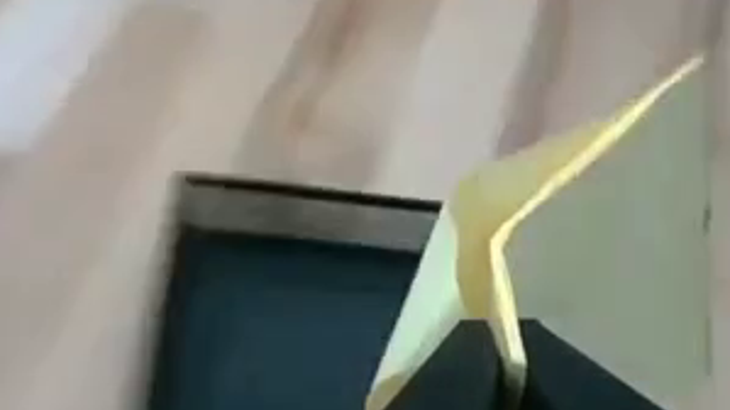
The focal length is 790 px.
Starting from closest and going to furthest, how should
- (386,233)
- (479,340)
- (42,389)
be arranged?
(479,340) < (42,389) < (386,233)

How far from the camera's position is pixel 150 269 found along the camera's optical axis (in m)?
0.313

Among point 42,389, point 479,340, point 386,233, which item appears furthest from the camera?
point 386,233

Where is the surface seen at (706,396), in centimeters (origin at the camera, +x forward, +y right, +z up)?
(31.2, 14.0, -7.9)

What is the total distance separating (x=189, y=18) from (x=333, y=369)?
178 mm

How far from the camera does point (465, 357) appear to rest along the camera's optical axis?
0.297 ft

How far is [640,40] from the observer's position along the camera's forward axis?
398mm

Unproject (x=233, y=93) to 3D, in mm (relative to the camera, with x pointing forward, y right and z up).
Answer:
(355, -57, 49)

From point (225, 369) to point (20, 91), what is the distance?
0.150 meters

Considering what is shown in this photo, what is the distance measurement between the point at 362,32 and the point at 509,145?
3.48 inches

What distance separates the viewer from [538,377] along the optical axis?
8.4 centimetres

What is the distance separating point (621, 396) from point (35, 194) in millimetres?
290

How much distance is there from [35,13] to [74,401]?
0.177m

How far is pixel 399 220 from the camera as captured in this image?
332 mm

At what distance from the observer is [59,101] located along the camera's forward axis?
0.343 m

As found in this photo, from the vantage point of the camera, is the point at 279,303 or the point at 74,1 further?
the point at 74,1

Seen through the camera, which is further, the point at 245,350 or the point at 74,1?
the point at 74,1

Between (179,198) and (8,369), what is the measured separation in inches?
3.49

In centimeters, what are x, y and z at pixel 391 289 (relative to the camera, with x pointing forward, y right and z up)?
(31.9, 1.1, -3.4)

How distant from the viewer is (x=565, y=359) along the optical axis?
0.089 meters

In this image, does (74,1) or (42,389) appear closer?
(42,389)

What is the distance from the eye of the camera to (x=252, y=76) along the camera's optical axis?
14.19 inches

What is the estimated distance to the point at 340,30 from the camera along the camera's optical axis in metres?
0.378
